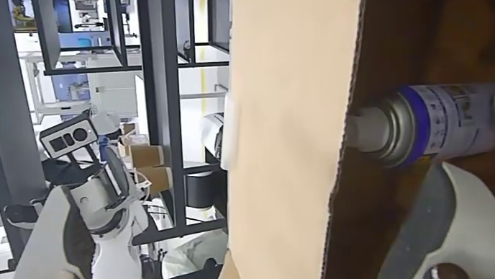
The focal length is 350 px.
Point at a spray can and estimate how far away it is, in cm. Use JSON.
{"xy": [447, 121], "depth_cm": 16.5}
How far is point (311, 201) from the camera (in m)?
0.146
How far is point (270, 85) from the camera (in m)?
0.167
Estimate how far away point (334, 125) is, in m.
0.126
